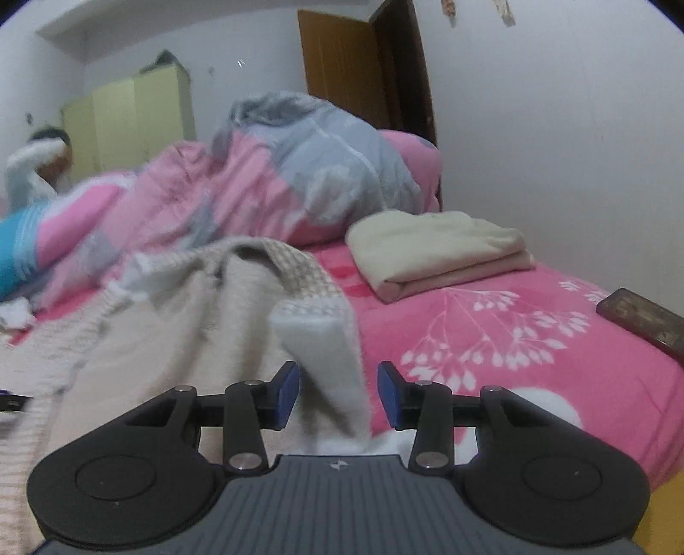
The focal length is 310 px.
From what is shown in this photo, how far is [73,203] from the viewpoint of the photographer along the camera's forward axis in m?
0.66

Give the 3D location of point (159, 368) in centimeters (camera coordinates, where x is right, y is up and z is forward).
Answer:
(-17.5, -7.3, 27.6)

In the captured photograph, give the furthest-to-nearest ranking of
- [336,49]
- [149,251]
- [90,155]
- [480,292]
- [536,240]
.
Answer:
[336,49]
[90,155]
[536,240]
[149,251]
[480,292]

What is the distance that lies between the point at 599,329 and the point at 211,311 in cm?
41.7

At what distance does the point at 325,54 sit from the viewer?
6.309ft

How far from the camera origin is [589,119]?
71.6 centimetres

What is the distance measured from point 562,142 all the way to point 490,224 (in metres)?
0.86

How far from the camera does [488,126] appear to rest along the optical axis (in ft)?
4.11

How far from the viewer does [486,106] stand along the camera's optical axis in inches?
47.81

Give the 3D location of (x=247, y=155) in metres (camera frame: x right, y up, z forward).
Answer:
(-0.207, 0.315, 0.667)

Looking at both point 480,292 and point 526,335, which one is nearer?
point 526,335

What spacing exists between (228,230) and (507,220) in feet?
4.15

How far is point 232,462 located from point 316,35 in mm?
2668

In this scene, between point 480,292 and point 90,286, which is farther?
point 90,286

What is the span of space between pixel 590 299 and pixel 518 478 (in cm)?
36.2

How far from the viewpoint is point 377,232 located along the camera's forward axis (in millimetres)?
494

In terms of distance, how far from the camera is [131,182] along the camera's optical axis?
767 millimetres

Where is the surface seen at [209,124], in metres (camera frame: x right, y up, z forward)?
(-0.997, 1.313, 2.104)

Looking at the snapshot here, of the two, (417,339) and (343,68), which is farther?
(343,68)

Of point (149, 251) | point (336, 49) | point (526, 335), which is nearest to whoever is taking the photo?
point (526, 335)

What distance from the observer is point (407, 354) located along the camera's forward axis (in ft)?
0.90

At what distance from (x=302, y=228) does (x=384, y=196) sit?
0.560 feet

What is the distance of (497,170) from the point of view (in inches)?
51.04
